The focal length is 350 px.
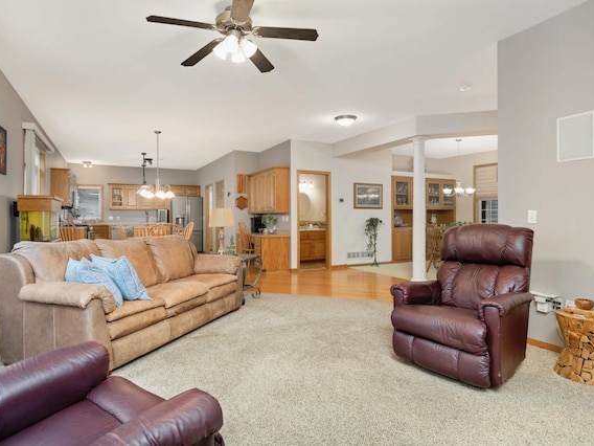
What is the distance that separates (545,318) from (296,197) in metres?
4.87

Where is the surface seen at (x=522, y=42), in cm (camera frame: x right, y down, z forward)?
(207, -166, 320)

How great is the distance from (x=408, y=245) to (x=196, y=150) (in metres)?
5.70

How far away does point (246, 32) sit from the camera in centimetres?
262

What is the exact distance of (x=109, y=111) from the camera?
5.22 meters

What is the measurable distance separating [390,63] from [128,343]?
364cm

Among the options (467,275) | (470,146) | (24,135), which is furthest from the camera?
(470,146)

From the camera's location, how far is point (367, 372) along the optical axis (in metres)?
2.55

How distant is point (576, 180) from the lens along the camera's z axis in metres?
2.83

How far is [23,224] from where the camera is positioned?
4.10 m

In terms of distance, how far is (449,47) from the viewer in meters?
3.39

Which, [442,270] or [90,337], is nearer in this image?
[90,337]

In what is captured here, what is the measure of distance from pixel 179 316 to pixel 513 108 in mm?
3679

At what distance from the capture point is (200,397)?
1.06 metres

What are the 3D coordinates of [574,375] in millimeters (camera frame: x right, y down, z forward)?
(1930, 1057, 2415)

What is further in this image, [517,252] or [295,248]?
[295,248]

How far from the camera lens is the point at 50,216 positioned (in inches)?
169

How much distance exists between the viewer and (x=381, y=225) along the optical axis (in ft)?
26.9

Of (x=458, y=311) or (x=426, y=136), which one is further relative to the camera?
(x=426, y=136)

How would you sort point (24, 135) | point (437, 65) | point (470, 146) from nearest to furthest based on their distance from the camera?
point (437, 65) → point (24, 135) → point (470, 146)

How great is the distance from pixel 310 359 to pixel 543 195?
97.3 inches

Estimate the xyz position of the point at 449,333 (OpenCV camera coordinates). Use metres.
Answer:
(1.01, 0.73, 2.30)

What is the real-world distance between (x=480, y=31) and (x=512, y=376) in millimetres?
2895
